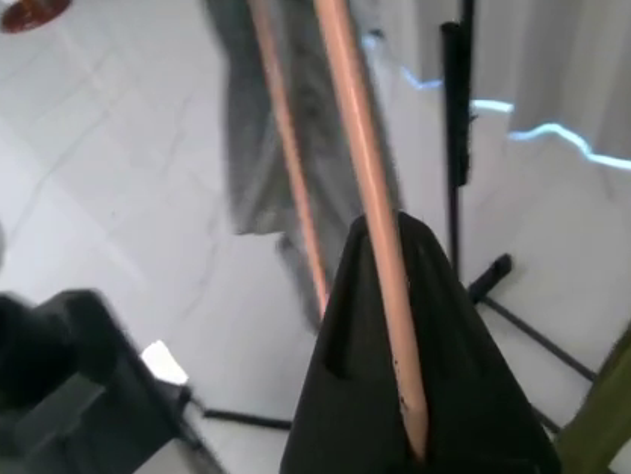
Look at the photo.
> Relative to the camera, is point <0, 100> nearer than point <138, 452>? Return a boolean.
false
> State how much farther from the camera point <91, 232> is than point <534, 373>.
approximately 0.55 metres
> What depth does the camera see point <68, 82> at?
approximately 2.19 metres
> With point <619, 244> as zero, what's the depth of point <212, 180>?
approximately 0.45 metres
